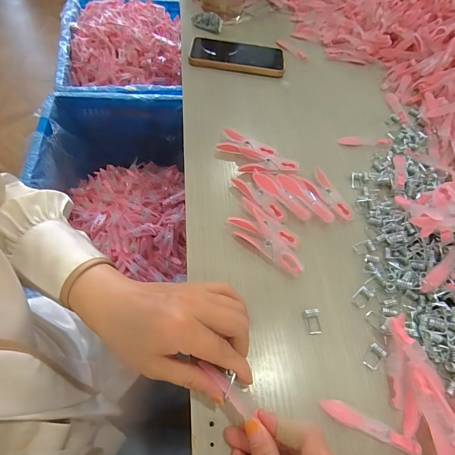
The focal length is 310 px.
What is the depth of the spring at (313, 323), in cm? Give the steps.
Edge pixels: (310, 308), (313, 335)
Actual span ≈ 2.5 cm
Span in the image = sqrt((313 - 310)^2 + (335 - 308)^2) = 27 px
Depth = focal length * actual span / span in the image = 310 * 2.5 / 27 = 28.7 cm
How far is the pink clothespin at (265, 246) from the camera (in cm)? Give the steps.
Edge pixels: (229, 217), (302, 270)
Actual span ≈ 9.5 cm
Span in the image = sqrt((302 - 229)^2 + (270 - 217)^2) = 90 px
Depth = focal length * actual span / span in the image = 310 * 9.5 / 90 = 32.7 cm
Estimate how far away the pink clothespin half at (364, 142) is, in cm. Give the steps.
Edge pixels: (337, 141), (391, 141)
Actual span ≈ 7.6 cm
Span in the image = 391 - 337 = 54 px
Depth = focal length * actual span / span in the image = 310 * 7.6 / 54 = 43.6 cm
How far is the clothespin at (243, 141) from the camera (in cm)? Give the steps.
Edge pixels: (224, 134), (275, 151)
Actual span ≈ 7.0 cm
Span in the image = sqrt((275 - 224)^2 + (151 - 134)^2) = 54 px
Depth = focal length * actual span / span in the image = 310 * 7.0 / 54 = 40.2 cm
